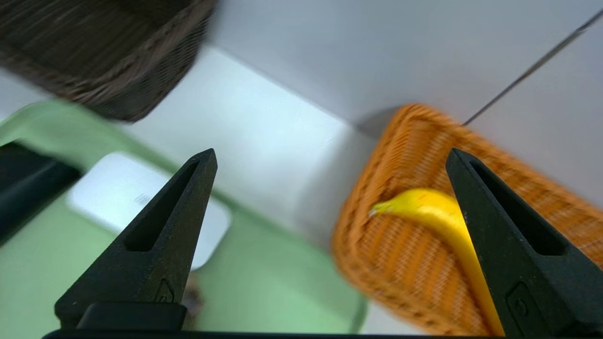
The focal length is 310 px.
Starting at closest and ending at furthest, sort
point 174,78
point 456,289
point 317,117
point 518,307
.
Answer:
1. point 518,307
2. point 456,289
3. point 174,78
4. point 317,117

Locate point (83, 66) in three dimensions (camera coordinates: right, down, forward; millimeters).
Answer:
(-234, -112, 322)

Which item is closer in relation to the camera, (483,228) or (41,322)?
(483,228)

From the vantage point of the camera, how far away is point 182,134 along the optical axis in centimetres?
32.9

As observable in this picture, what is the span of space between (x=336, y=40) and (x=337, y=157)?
0.419 feet

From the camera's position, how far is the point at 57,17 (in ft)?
1.12

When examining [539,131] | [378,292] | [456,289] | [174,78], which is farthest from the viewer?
[174,78]

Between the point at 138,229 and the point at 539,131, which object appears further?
the point at 539,131

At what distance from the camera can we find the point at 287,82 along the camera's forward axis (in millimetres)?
383

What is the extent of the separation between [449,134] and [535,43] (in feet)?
0.34

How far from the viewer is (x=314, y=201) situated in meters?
0.33

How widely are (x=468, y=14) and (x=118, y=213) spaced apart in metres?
0.32

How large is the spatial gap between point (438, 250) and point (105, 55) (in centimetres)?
42.0

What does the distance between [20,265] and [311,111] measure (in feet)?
1.03

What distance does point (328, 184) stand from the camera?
1.126 ft

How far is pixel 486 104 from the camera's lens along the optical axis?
281mm

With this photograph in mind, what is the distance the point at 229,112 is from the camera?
355mm

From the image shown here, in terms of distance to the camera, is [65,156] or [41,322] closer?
[41,322]

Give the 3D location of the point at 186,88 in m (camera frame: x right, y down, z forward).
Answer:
(-0.138, -0.098, 0.358)

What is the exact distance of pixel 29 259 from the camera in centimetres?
24.6

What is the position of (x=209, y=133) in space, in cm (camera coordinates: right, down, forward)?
(-10.4, -4.2, 33.8)

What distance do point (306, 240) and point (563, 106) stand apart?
249mm

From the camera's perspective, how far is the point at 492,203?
0.09 m
